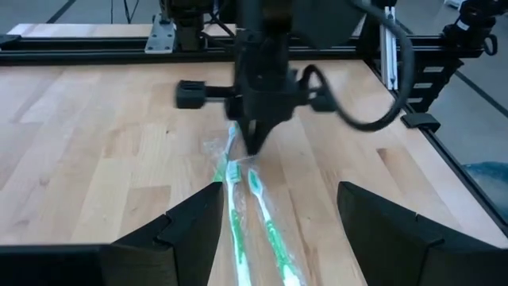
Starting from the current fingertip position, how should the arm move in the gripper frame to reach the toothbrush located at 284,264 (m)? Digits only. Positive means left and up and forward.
[-0.017, -0.141, 0.101]
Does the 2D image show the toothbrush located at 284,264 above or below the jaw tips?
below
